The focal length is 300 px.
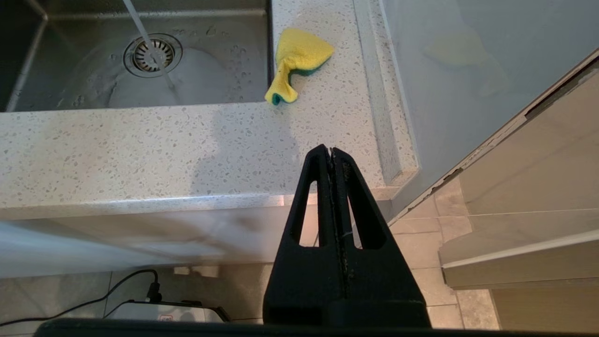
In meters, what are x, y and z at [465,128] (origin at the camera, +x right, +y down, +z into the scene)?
(0.103, -0.026, 0.188)

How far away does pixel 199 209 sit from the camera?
12.51 inches

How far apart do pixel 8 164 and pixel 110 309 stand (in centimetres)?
109.8

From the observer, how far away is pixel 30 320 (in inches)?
44.93

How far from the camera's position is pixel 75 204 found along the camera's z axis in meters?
0.291

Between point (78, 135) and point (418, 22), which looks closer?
point (418, 22)

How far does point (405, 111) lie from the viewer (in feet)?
0.916

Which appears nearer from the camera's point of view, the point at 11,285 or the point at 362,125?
the point at 362,125

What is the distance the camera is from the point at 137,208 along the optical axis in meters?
0.306

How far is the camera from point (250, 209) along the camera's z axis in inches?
14.17

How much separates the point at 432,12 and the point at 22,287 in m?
1.643

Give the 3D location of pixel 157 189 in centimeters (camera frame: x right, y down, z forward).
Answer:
(-14.3, 1.9, 29.5)

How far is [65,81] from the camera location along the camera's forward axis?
564 mm

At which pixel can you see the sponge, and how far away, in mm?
(300, 58), 330 mm

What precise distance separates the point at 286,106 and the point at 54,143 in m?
0.248

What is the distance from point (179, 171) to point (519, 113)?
27.9cm

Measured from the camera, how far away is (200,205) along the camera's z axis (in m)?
0.308
